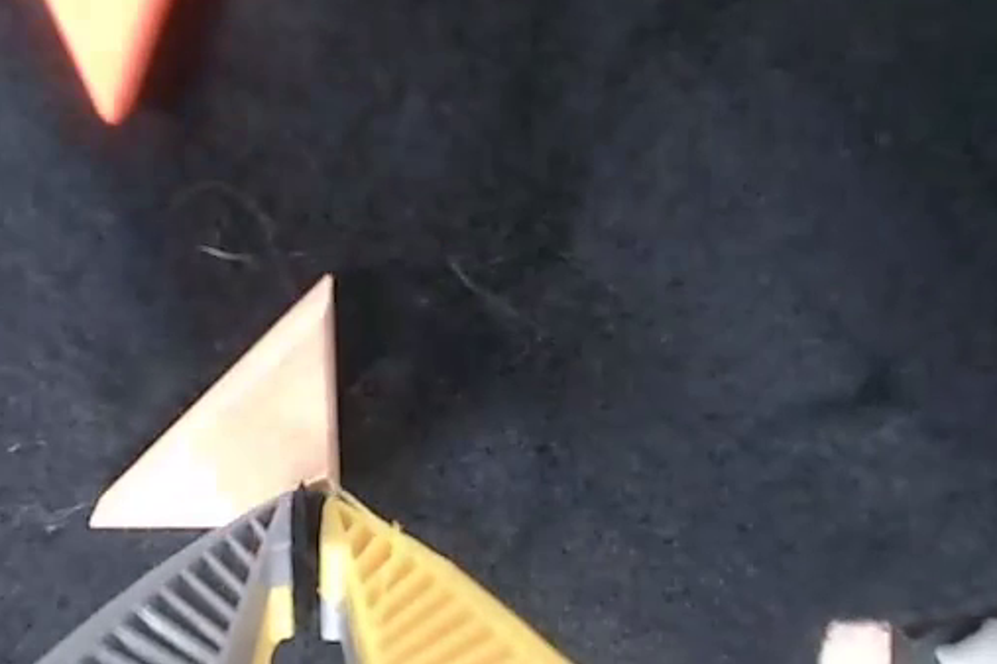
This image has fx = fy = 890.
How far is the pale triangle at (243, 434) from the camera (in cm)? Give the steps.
Real size ≈ 1.7 cm
Edge pixels: (204, 395), (294, 486)
Size in pixels = √((294 − 204)² + (486 − 395)²) = 128 px
Depth = focal length × real size ÷ size in pixels = 890 × 1.7 ÷ 128 = 11.8 cm
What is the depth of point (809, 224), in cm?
10.2
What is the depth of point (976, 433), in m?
0.112
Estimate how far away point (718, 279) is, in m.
0.106
